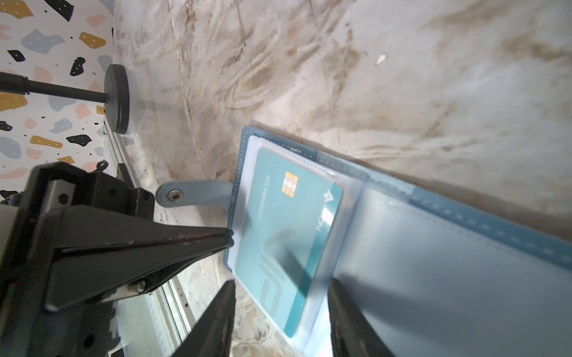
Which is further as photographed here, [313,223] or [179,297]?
[179,297]

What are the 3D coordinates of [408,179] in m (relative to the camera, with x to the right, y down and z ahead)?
(0.048, 0.001, 0.075)

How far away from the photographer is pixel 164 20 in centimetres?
21.7

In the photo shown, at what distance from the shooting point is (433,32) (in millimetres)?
67

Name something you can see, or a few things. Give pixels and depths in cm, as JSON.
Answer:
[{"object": "black round-based post", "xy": [116, 98], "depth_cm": 32.9}, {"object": "snap strap", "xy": [192, 194], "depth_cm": 13.6}]

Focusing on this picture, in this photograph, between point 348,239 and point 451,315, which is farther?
point 348,239

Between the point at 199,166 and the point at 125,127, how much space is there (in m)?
0.273

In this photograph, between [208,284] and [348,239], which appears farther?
[208,284]

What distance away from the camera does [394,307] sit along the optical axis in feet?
0.245

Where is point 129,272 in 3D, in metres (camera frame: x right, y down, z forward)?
(-0.074, 0.044, 0.098)

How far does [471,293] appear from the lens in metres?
0.060

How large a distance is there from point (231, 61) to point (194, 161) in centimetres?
9.3

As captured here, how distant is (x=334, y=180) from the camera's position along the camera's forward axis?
0.282 feet

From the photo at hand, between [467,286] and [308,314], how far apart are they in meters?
0.068

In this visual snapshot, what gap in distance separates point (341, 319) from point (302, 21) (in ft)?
0.415

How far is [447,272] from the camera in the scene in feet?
0.211

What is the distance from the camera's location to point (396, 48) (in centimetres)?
7.5

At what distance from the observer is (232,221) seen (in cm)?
14.5
